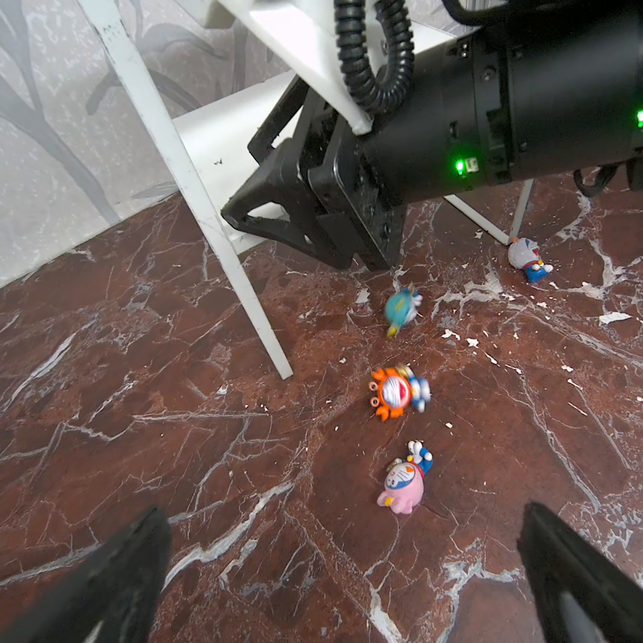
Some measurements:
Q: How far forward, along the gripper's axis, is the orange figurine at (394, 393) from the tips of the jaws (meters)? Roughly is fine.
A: Roughly 0.19 m ahead of the tips.
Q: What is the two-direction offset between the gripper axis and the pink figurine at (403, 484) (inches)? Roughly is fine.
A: Aligning the claw with the pink figurine at (403, 484) in the gripper frame takes 2 in right and 5 in down.
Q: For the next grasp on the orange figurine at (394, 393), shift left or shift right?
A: From what I can see, right.
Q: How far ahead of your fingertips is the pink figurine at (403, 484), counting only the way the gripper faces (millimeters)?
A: About 123 mm along the axis.
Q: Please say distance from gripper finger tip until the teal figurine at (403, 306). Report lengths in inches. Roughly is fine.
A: Distance is 11 in.
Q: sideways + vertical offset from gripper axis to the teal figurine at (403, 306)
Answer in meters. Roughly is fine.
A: The in-plane displacement from the gripper axis to the teal figurine at (403, 306) amounts to 0.06 m right and 0.07 m down.
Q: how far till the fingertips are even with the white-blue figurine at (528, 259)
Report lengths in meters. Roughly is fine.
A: Around 0.29 m forward.
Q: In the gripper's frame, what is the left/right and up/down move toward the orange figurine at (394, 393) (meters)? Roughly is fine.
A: The gripper should go 0.05 m right and 0.10 m down.
